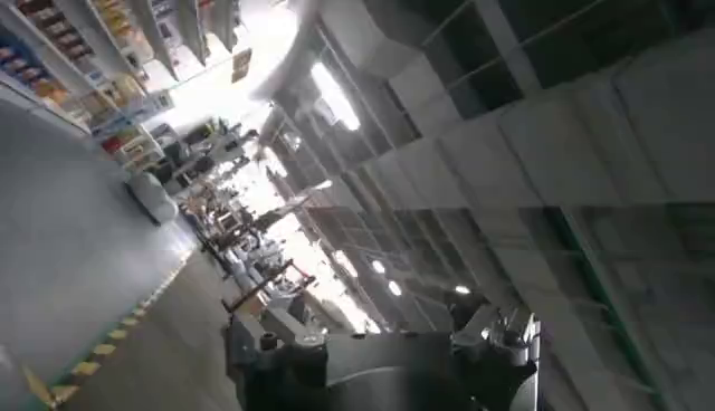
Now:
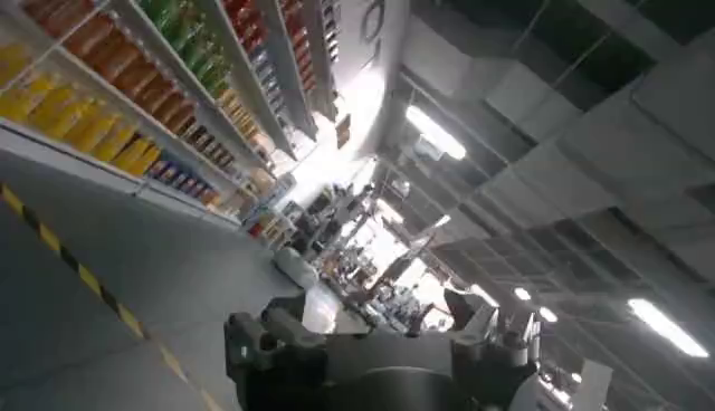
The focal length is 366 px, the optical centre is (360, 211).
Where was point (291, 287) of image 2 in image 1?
[141, 217]
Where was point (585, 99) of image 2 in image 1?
[467, 108]
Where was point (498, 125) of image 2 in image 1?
[394, 109]
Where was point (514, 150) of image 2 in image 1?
[401, 136]
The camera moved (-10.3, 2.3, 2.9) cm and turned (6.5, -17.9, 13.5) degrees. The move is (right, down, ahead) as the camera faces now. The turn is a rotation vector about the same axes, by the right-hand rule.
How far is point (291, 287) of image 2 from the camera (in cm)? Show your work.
Same point in image 1: (141, 217)
Lens distortion: small
Without the rotation = (141, 217) rotated by (-6.5, 17.9, -13.5) degrees = (284, 289)
Parallax in x = 284 - 291 = -7 px, too small to triangulate
Estimated depth ≈ 374.4 cm
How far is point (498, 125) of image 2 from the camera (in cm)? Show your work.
Same point in image 1: (394, 109)
Lens distortion: small
Without the rotation = (394, 109) rotated by (-6.5, 17.9, -13.5) degrees = (491, 128)
Parallax in x = 491 - 498 = -7 px, too small to triangulate
Estimated depth ≈ 494.7 cm
